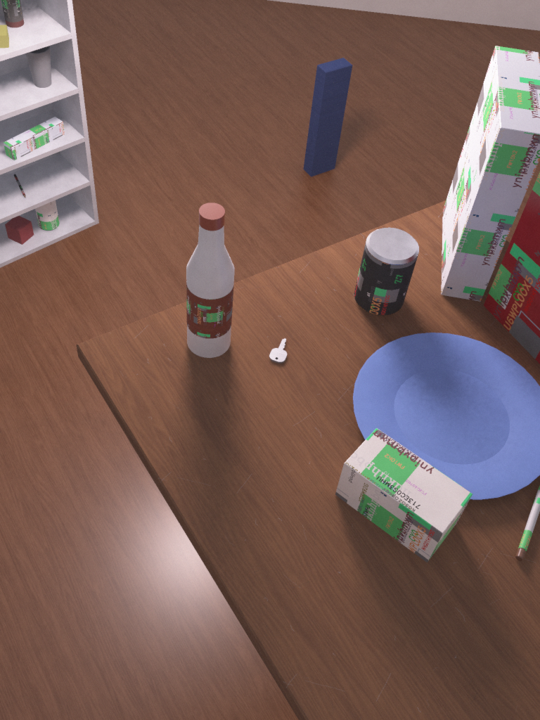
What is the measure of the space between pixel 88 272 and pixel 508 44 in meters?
2.31

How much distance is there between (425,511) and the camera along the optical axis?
850 mm

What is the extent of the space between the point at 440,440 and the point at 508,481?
9.7 centimetres

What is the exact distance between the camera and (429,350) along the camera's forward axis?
42.57 inches

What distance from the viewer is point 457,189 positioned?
3.885 feet

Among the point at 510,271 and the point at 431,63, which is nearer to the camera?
the point at 510,271

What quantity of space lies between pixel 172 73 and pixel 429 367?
248.9 centimetres

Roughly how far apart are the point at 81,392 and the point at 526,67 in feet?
4.82

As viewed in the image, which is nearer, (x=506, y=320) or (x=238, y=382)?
(x=238, y=382)

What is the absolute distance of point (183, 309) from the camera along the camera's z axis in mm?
1110

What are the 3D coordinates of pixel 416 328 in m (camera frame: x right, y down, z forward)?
(0.212, -0.045, 1.121)

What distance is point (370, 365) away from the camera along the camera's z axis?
1051 millimetres

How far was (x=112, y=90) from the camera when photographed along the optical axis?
10.047 feet

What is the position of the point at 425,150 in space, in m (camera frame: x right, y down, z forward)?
(0.593, -0.802, 2.970)

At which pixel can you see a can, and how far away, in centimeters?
(385, 271), 105.9 centimeters

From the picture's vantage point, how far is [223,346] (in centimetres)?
105.2

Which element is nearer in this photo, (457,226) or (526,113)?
(526,113)

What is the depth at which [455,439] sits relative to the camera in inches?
39.30

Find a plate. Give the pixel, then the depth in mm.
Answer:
(455, 409), 1028 mm
